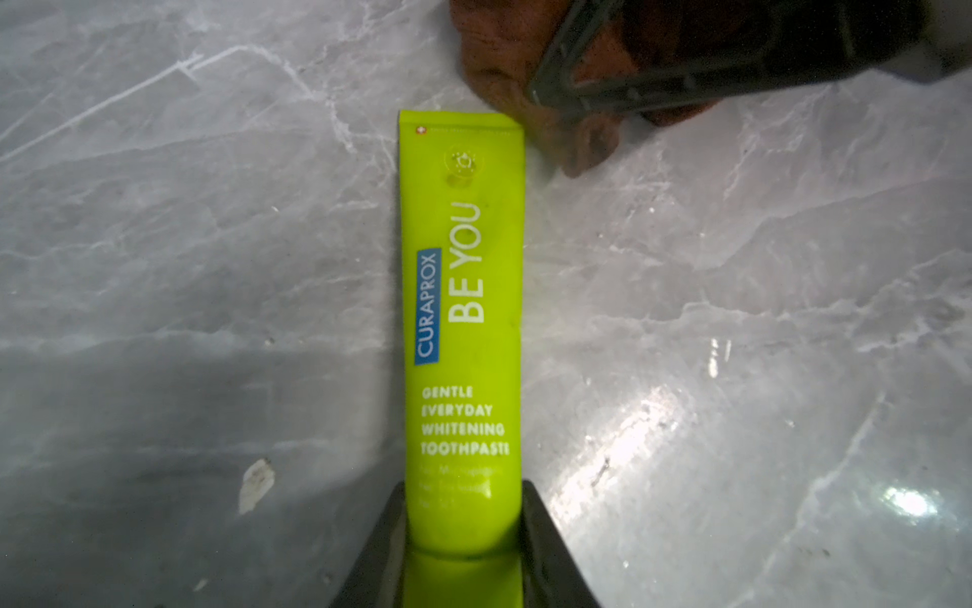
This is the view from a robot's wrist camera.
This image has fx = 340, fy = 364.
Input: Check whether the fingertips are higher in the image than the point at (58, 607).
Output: Yes.
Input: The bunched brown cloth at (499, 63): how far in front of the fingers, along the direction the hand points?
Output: About 7.2 centimetres.
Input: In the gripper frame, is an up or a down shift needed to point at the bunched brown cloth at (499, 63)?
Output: Up.
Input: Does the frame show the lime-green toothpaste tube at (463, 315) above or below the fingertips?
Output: Above.
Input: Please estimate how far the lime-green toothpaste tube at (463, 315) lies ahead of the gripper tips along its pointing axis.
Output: About 1.8 centimetres.
